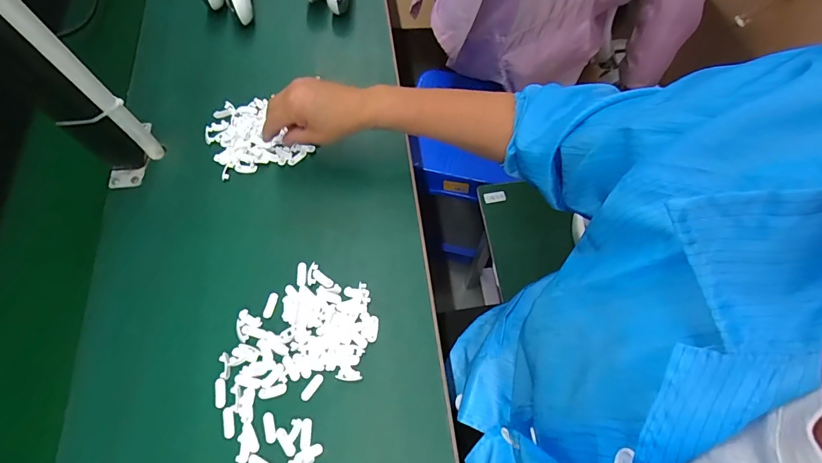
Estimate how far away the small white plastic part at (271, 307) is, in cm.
46.0
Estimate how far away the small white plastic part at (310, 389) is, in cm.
42.3
